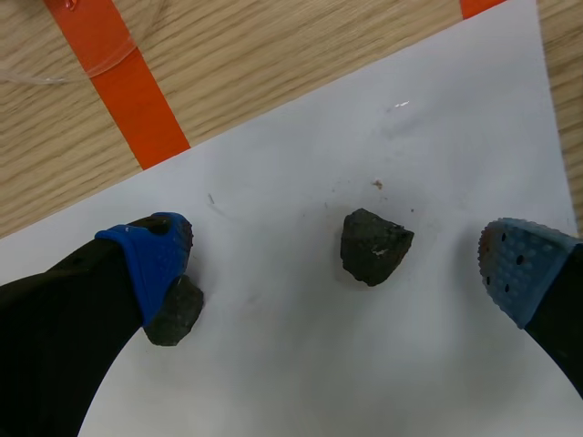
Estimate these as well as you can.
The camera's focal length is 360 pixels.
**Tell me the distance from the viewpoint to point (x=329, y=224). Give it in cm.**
About 13.2 cm from the camera.

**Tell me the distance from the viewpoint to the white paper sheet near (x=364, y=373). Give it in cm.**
About 15.5 cm from the camera.

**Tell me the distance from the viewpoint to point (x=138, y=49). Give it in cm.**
About 11.4 cm from the camera.

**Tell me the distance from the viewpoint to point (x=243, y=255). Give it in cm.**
About 13.8 cm from the camera.

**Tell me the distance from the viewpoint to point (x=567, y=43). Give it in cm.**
About 11.0 cm from the camera.

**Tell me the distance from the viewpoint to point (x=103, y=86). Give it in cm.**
About 11.8 cm from the camera.

